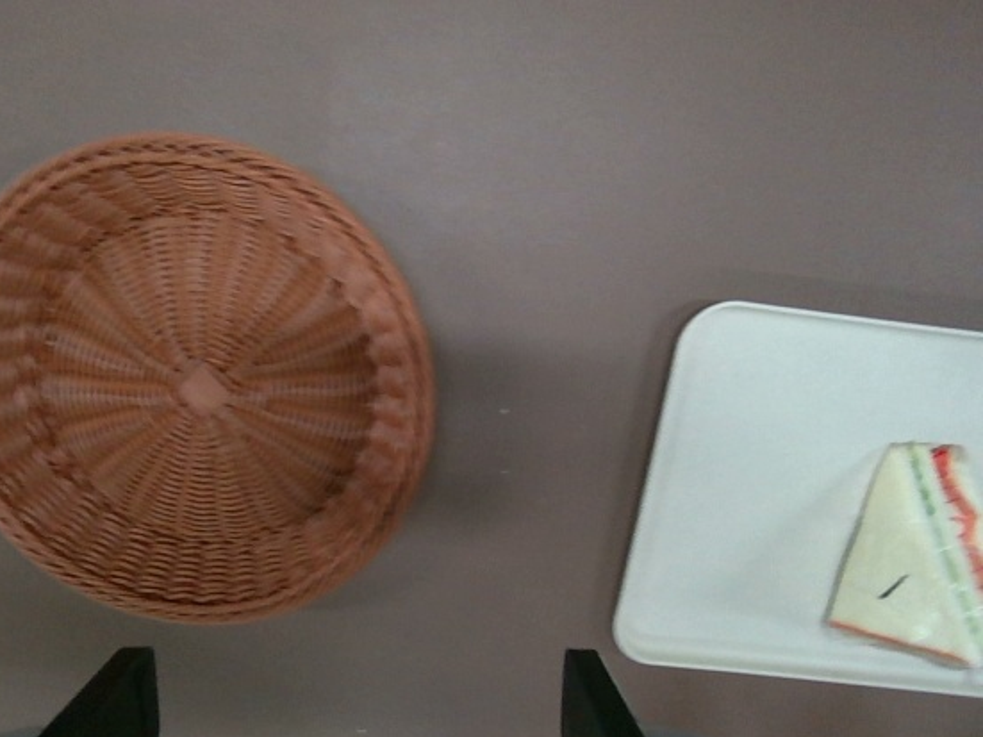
Give the sideways, vertical and forward/back distances from the fingertips to the basket located at (182,375).
(A) 14cm to the left, 4cm down, 29cm forward
(B) 14cm to the left, 4cm up, 29cm forward
(C) 14cm to the right, 4cm down, 29cm forward
(D) 14cm to the right, 4cm up, 29cm forward

B

would 50cm of forward travel leave the gripper short of the sandwich located at (912,575)
(A) Yes
(B) No

B

how far sideways is the tray located at (753,484) from the tool tip
(A) 25cm to the right
(B) 25cm to the left

A

Along the approach direction, how far must the gripper still advance to reach the tray located at (753,484)?
(A) 31cm
(B) 60cm

A

Estimate the left/right move needed to align the gripper with the sandwich located at (912,575).
(A) 33cm to the right
(B) 33cm to the left

A

